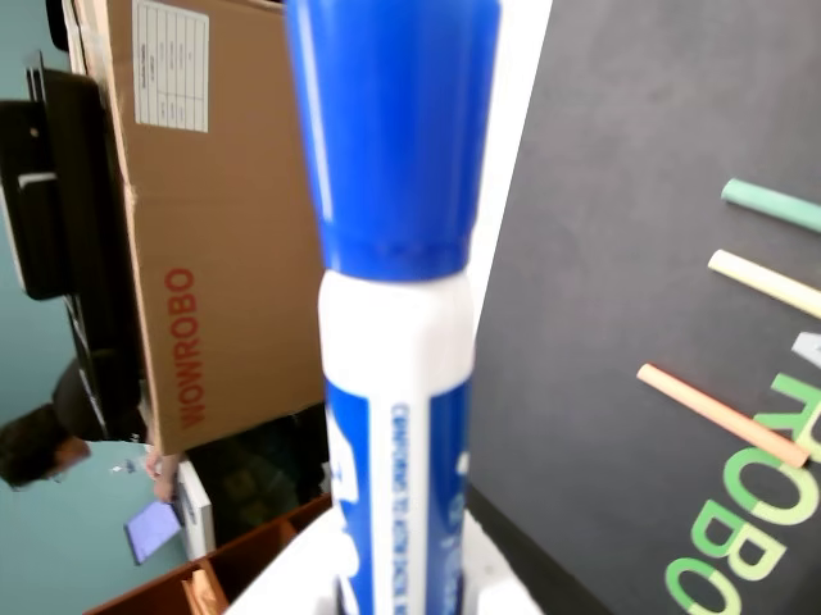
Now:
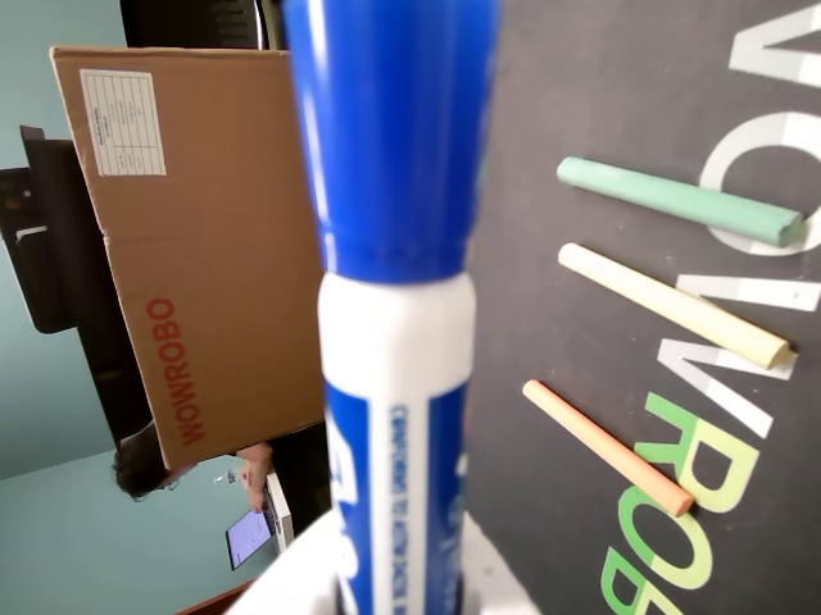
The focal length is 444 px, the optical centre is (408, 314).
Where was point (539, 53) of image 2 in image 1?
[708, 84]
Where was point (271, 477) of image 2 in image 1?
[184, 465]
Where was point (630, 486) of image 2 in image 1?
[744, 448]
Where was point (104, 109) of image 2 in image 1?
[153, 48]
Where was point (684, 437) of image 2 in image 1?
[807, 408]
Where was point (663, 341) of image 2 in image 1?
[801, 334]
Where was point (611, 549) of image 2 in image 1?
[709, 501]
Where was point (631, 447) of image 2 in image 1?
[751, 417]
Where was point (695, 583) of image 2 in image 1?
[798, 519]
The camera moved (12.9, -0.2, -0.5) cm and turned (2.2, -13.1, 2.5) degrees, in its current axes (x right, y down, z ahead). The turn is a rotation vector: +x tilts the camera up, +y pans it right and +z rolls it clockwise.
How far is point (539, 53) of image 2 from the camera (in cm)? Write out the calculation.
In image 1: (708, 84)
Lens distortion: small
Corrected for the turn = (708, 84) rotated by (-2.2, 13.1, -2.5) degrees = (863, 42)
Parallax in x = 863 - 539 = 324 px
Pixels from centre = 863 - 408 = 455 px
Depth = (focal length * move right - pixels from centre * move ahead) / parallax = (444 * 12.9 - 455 * (-0.5)) / 324 = (5727.6 - (-227.5)) / 324 = 5955.1 / 324 = 18.4 cm
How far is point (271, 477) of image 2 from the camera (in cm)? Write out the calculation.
In image 1: (184, 465)
Lens distortion: small
Corrected for the turn = (184, 465) rotated by (-2.2, 13.1, -2.5) degrees = (304, 478)
Parallax in x = 304 - 271 = 33 px
Pixels from centre = 304 - 408 = -104 px
Depth = (focal length * move right - pixels from centre * move ahead) / parallax = (444 * 12.9 - (-104) * (-0.5)) / 33 = (5727.6 - 52) / 33 = 5675.6 / 33 = 172.0 cm
